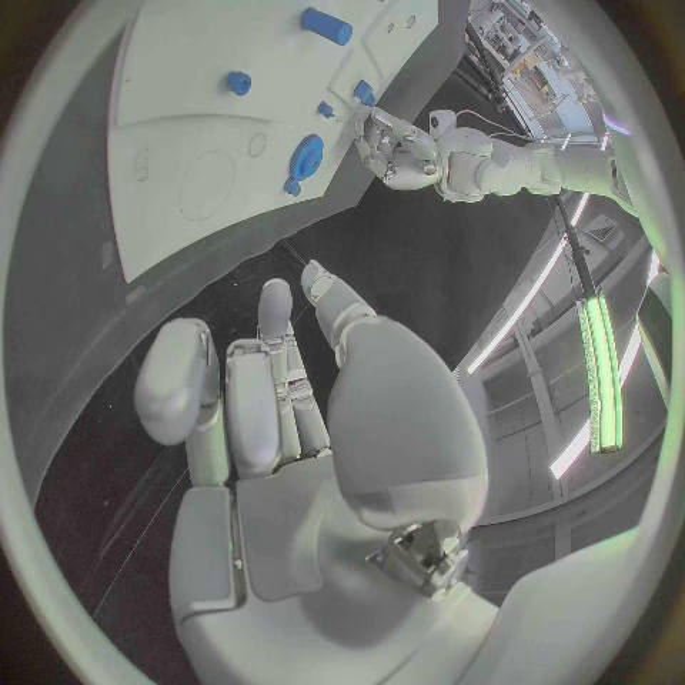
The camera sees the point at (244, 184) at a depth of 18 cm.
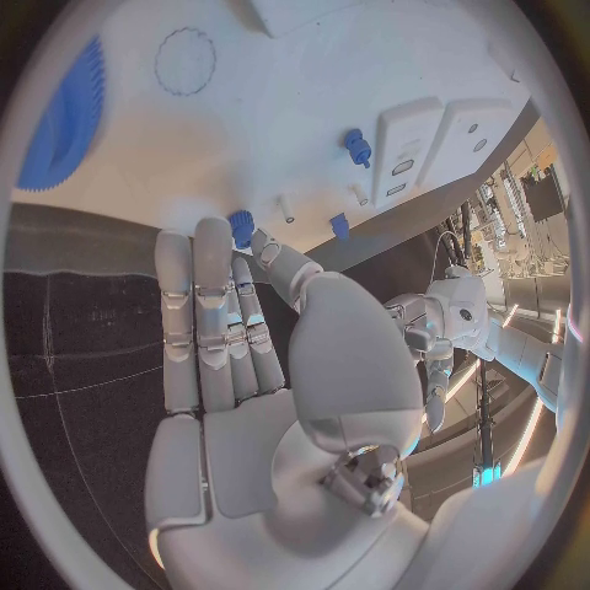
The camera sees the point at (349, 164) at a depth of 11 cm.
